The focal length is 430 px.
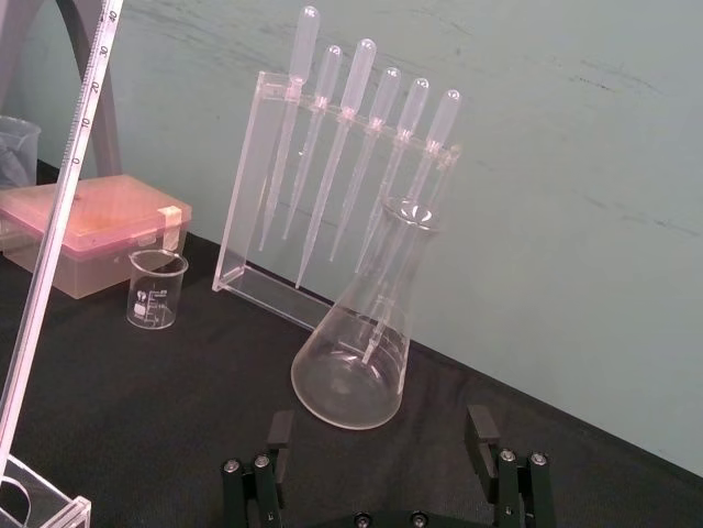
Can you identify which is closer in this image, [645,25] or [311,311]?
[311,311]

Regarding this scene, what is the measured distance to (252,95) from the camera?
0.675 metres

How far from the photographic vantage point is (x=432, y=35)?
1.854 feet

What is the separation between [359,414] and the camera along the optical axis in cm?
30.6

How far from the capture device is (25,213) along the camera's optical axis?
12.31 inches

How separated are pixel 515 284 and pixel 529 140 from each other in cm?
20.2

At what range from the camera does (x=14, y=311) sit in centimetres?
29.7

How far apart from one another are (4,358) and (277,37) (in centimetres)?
55.0

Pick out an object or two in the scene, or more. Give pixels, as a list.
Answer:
- thermometer [60, 208]

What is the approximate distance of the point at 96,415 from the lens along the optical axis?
0.248 m

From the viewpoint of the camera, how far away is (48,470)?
215 mm

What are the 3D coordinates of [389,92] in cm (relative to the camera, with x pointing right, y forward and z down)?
(2.4, 31.2, -12.9)

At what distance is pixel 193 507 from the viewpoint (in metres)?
0.221

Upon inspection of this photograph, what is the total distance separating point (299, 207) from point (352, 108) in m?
0.364

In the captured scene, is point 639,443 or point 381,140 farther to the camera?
point 639,443

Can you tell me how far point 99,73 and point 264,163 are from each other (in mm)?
222

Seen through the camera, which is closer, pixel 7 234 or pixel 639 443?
pixel 7 234

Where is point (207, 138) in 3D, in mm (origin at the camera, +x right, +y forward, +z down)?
(-250, 724, -224)
